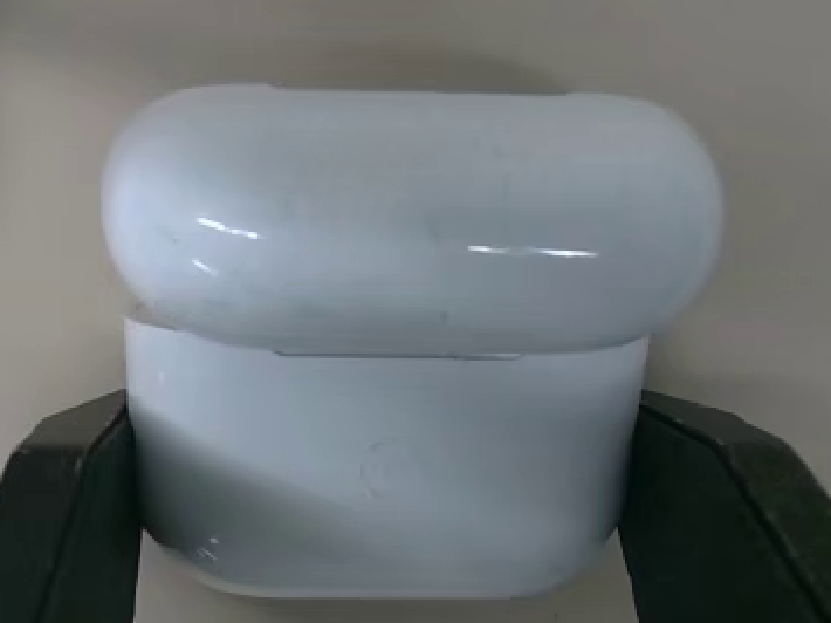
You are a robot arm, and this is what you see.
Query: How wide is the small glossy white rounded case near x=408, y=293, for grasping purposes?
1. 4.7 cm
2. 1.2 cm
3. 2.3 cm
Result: 1
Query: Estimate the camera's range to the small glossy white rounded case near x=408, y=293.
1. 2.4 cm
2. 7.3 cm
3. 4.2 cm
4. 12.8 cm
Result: 2
